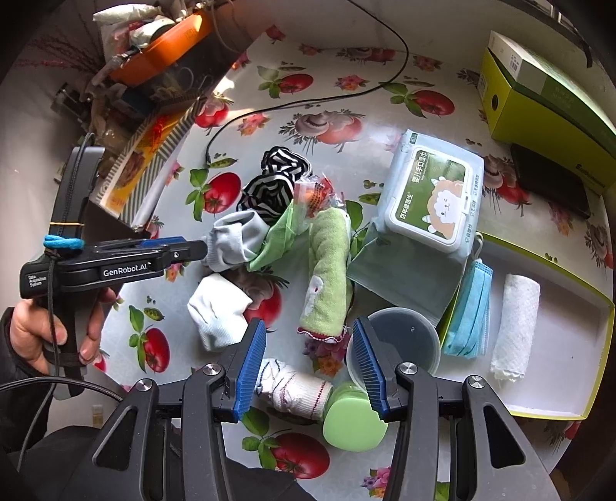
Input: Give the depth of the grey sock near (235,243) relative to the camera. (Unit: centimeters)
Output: 23.5 centimeters or so.
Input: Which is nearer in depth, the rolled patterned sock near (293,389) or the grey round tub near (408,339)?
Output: That would be the grey round tub.
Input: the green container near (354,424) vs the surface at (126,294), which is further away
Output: That's the surface at (126,294).
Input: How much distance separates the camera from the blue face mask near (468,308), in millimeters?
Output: Estimated at 162 millimeters.
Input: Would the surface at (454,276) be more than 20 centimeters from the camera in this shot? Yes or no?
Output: no
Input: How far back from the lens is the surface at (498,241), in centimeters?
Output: Roughly 17.2 centimeters from the viewpoint.
